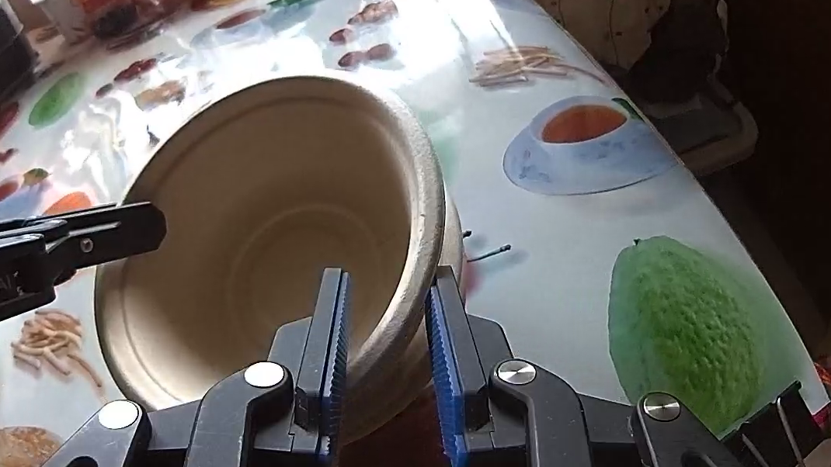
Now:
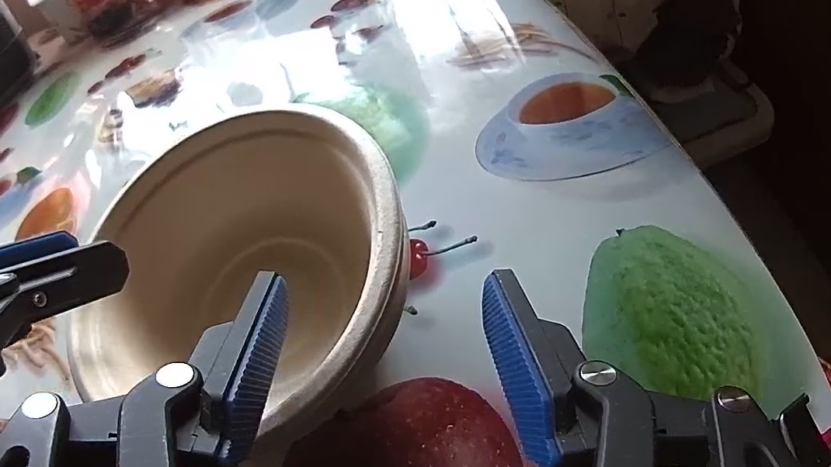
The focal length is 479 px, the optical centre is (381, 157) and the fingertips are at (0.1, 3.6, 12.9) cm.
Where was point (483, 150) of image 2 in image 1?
[510, 166]
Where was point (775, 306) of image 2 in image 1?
[771, 307]
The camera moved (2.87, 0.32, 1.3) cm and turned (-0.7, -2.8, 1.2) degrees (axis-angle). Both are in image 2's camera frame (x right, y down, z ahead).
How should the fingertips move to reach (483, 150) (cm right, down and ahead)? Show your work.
In image 1: (510, 166)
Lens distortion: small
Corrected for the turn = (510, 166) rotated by (0.7, 2.8, -1.2) degrees = (536, 157)
Parallax in x = 536 - 483 = 53 px
Pixels from centre = 536 - 381 = 155 px
Depth = (focal length * move right - pixels from centre * move ahead) / parallax = (479 * 2.87 - 155 * 1.3) / 53 = (1374.73 - 201.5) / 53 = 1173.23 / 53 = 22.1 cm
Right of the camera = (x - centre x) * depth / focal length = (483 - 381) * 22.1 / 479 = 4.7 cm
Down from the camera = (y - centre y) * depth / focal length = (150 - 157) * 22.1 / 479 = -0.3 cm
From the fingertips = (right, down, depth) - fingertips = (4.7, -0.3, 22.1) - (0.1, 3.6, 12.9) = (4.6, -3.9, 9.2) cm
Between the fingers? no
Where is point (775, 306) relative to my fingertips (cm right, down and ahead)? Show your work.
In image 1: (771, 307)
Lens distortion: too large to triangulate
Depth ~ 12.7 cm
Right of the camera ~ 14.7 cm
Down from the camera ~ 5.6 cm
From the fingertips = (right, down, depth) - fingertips = (14.7, 5.6, 12.7) - (0.1, 3.6, 12.9) = (14.6, 2.0, -0.2) cm
Between the fingers? no
